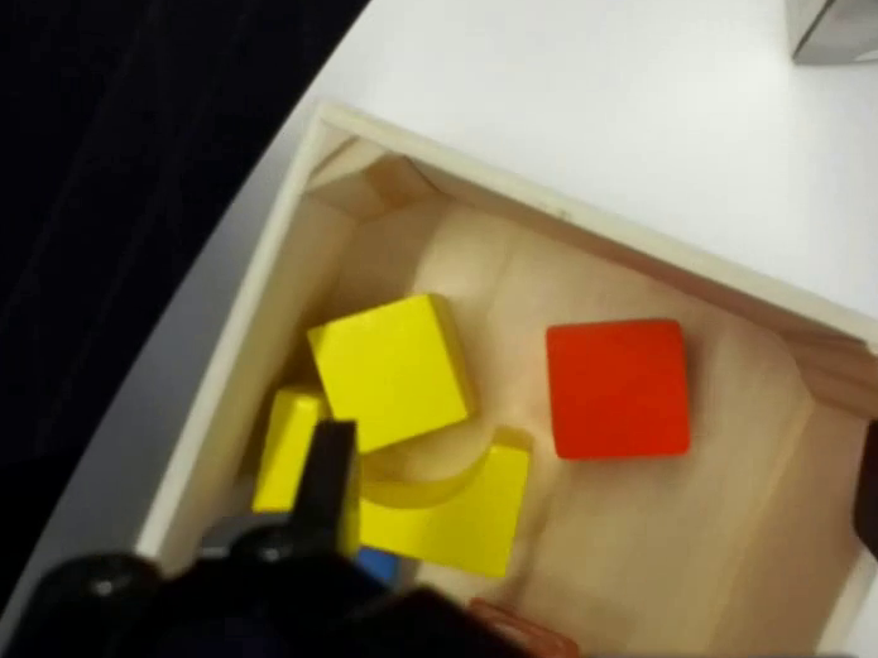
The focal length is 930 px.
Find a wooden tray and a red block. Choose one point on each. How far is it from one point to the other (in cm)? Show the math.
Wooden tray: at (557, 207), depth ≈ 16.9 cm
Red block: at (620, 388), depth ≈ 19.9 cm
Offset across the image ≈ 3.9 cm
Depth offset = 19.9 - 16.9 = 3.0 cm
Total distance = √(offset across the image² + depth offset²) = √(3.9² + 3.0²) = 4.9 cm
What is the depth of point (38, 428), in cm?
108.4
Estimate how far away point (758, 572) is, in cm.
21.8
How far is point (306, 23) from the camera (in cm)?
103.7
